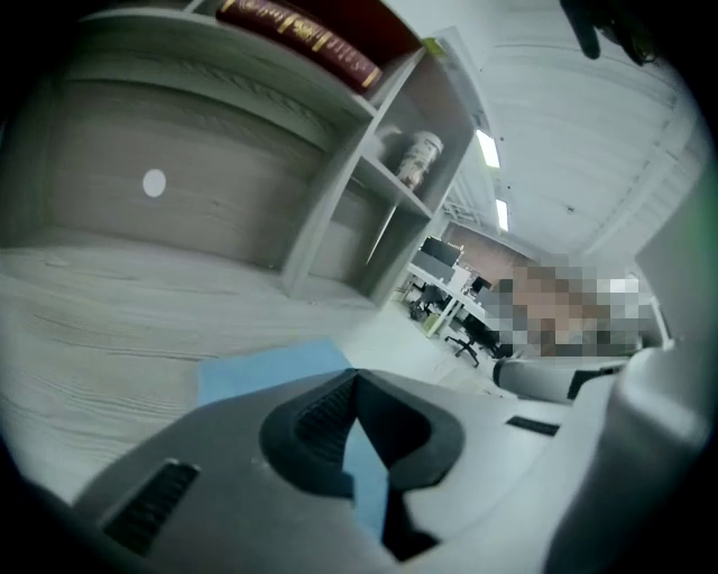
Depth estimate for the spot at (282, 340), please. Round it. 8 inches.
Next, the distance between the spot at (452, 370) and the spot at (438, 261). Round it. 90 inches.
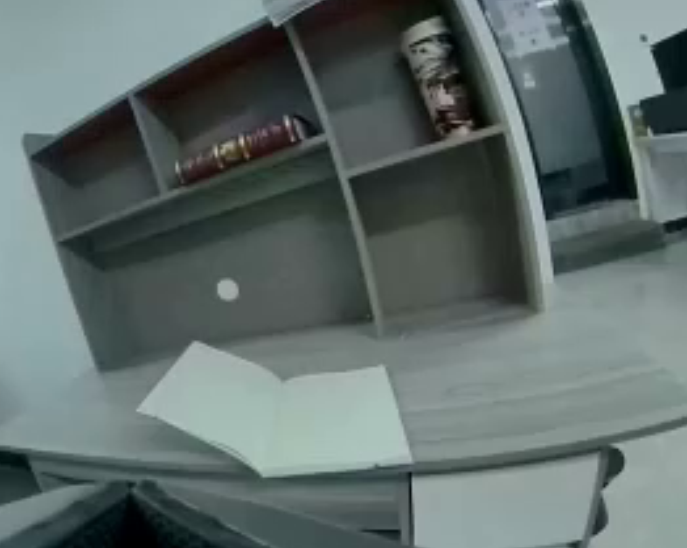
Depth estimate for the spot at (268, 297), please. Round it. 33 inches.
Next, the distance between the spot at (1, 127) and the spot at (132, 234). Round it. 22 inches.
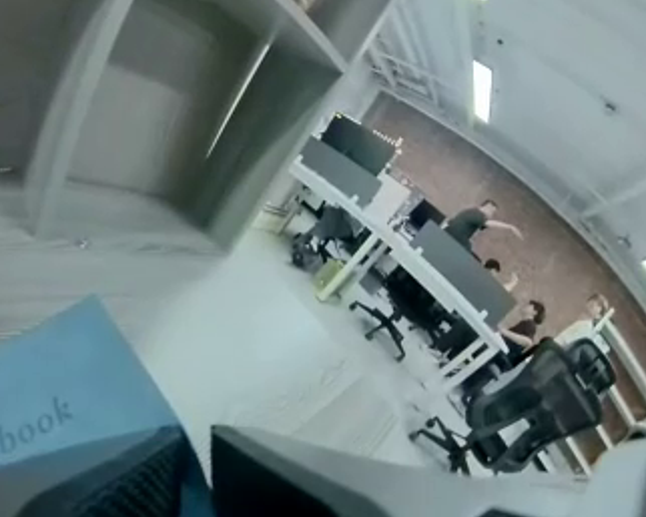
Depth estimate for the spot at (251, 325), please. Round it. 12 inches.
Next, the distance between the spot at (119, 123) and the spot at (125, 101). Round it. 1 inch.
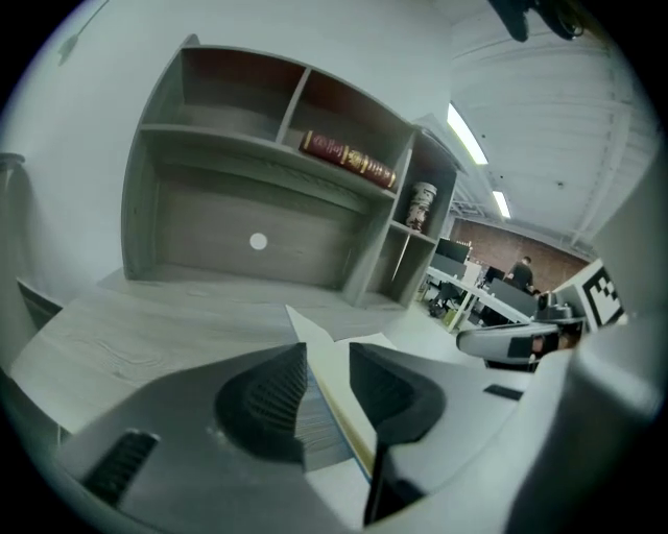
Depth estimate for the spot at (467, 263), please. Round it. 75 inches.
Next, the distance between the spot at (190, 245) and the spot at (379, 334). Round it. 22 inches.
